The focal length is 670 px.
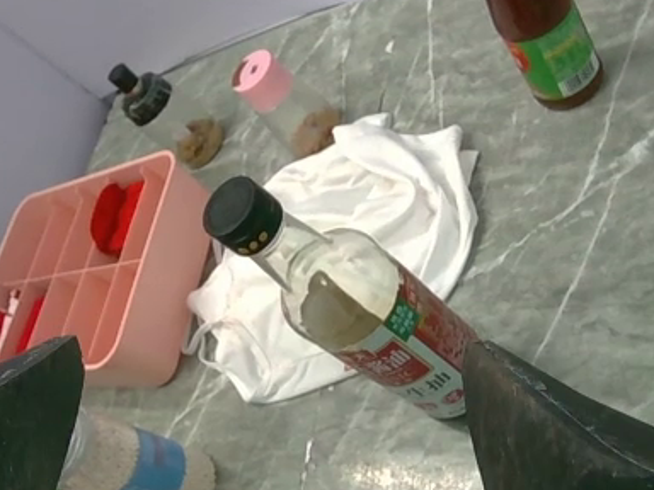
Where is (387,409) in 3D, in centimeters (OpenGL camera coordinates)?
(4.4, -12.2, -49.4)

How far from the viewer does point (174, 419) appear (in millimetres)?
616

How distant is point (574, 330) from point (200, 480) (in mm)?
312

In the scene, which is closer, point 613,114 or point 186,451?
point 613,114

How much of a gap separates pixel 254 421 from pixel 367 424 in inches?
4.39

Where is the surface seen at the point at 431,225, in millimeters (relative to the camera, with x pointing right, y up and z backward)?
(82, 15, -535)

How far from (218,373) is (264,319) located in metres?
0.079

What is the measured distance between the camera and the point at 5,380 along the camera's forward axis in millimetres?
111

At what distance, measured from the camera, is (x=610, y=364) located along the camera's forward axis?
41.9 centimetres

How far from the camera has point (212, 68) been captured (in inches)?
34.85

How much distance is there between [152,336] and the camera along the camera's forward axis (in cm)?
61.5

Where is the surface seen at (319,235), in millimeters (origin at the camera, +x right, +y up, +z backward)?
(-4, 4, -329)

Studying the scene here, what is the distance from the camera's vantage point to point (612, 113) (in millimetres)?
503

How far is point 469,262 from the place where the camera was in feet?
1.680

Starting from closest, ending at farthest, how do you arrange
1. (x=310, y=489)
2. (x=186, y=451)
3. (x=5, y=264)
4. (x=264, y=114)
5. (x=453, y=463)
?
(x=453, y=463)
(x=310, y=489)
(x=186, y=451)
(x=264, y=114)
(x=5, y=264)

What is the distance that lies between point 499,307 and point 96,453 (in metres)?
0.306

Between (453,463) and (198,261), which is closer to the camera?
(453,463)

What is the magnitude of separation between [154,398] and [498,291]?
0.353 m

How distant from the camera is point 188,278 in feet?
2.182

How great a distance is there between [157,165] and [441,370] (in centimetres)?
42.8

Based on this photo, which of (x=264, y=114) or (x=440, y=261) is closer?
(x=440, y=261)

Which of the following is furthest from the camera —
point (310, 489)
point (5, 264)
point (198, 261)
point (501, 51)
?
point (5, 264)

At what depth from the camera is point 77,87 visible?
1030 mm
